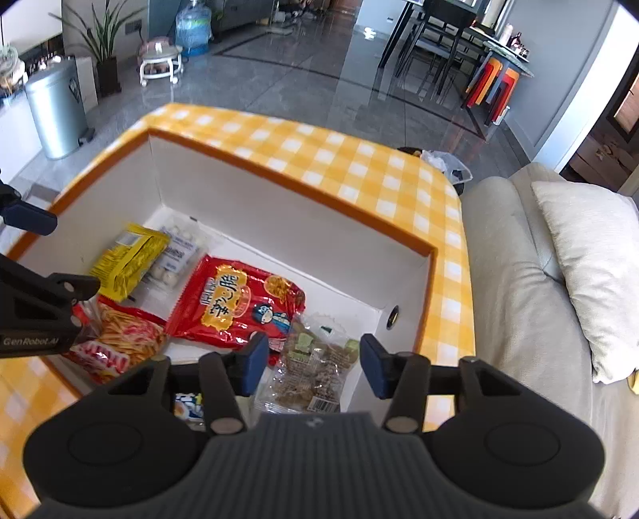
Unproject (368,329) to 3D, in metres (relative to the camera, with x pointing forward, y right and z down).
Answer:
(0.300, 0.055, 0.062)

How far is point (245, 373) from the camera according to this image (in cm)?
8.9

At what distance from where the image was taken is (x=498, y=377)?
0.071m

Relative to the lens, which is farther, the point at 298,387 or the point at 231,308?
the point at 231,308

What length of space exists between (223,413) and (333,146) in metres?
0.473

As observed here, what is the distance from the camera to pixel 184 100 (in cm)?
124.4

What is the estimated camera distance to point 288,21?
2.835m

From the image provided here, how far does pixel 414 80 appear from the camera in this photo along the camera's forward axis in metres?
2.192

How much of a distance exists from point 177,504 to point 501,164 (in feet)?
7.117

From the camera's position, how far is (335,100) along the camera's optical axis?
153.0 centimetres

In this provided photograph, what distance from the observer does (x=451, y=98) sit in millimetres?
2150

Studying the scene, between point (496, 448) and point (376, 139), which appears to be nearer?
point (496, 448)

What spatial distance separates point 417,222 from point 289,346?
0.273 meters

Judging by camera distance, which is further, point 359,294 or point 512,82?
point 512,82

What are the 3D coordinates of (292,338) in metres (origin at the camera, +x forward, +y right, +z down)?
(0.241, -0.018, 0.057)

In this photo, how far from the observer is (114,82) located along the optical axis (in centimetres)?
115.8

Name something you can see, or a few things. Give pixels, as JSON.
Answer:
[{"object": "clear nut packet", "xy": [313, 369]}]

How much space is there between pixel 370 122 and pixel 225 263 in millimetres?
1470
